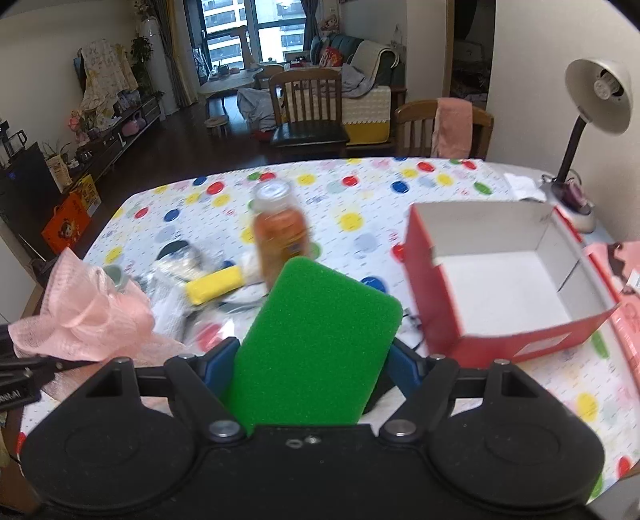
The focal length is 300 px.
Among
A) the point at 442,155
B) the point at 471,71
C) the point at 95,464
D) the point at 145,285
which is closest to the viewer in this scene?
the point at 95,464

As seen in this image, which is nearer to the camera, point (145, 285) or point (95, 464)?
point (95, 464)

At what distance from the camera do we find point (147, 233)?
55.3 centimetres

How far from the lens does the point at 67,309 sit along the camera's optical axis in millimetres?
128

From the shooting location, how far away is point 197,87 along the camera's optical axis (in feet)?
12.36

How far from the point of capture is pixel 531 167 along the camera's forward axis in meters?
0.77

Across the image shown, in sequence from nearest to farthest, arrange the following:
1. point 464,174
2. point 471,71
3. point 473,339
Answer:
point 473,339 → point 464,174 → point 471,71

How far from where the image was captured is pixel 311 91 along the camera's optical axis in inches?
61.96

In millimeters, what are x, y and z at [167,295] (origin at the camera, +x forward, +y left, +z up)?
(357, 194, -31)

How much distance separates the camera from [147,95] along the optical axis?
10.241ft

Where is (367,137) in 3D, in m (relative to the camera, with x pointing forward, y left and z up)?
(1.834, -0.343, 0.907)

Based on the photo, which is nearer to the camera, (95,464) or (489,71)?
(95,464)

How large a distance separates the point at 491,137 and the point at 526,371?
3.418 ft

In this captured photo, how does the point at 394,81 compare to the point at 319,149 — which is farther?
the point at 394,81

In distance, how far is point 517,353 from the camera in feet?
0.90

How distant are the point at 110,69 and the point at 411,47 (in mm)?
3305

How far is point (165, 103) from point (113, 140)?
5.008ft

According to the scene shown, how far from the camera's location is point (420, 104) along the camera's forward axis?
2.997ft

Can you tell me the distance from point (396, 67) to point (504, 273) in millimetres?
1846

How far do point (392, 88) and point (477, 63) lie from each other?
203.8 centimetres

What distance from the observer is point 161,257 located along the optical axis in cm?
44.7

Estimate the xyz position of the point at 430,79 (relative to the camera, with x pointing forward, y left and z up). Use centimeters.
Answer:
(164.2, -79.4, 133.6)

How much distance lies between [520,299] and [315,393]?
39.7 centimetres
